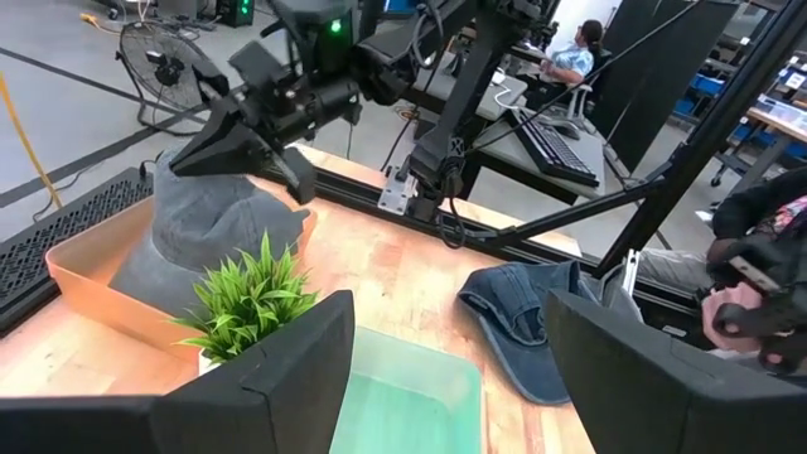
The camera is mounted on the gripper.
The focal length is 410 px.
Give me the side offset to the orange bin seen at column 88, row 284, measured from the fingertips. Answer in centimeters. Return JSON. Positive means right.
Answer: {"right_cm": -32}
Please estimate how far the grey hat seen at column 202, row 233 lies ahead of the gripper tips along its pointing axis. Answer in centimeters. Return JSON.
Answer: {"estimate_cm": 31}
Identify whether the grey hat seen at column 202, row 233 is left or right of the gripper in the image. Return JSON.
Answer: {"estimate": "left"}
Along the gripper's forward direction, how far do the fingertips have left to the orange bin seen at column 88, row 284? Answer in centimeters. Return JSON.
Answer: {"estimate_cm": 25}
